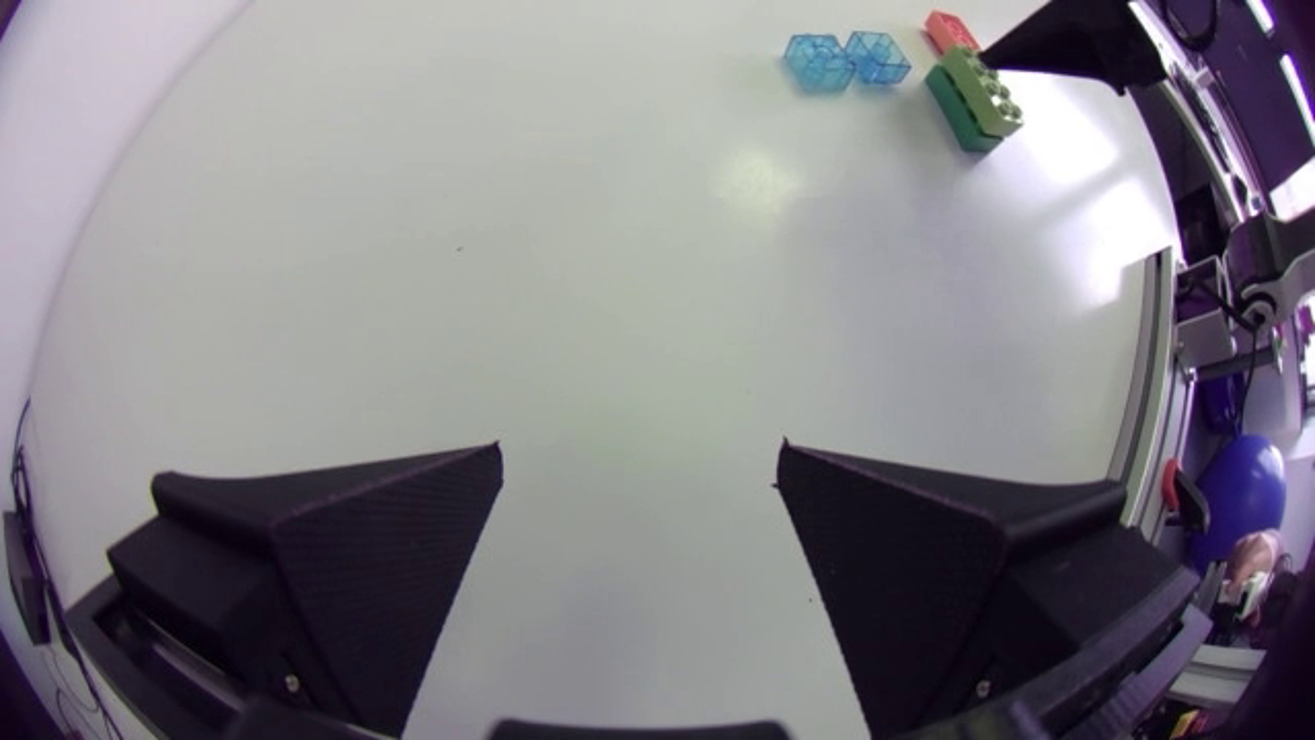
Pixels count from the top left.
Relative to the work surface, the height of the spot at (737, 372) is 0.000 m.
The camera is 0.199 m above the work surface.
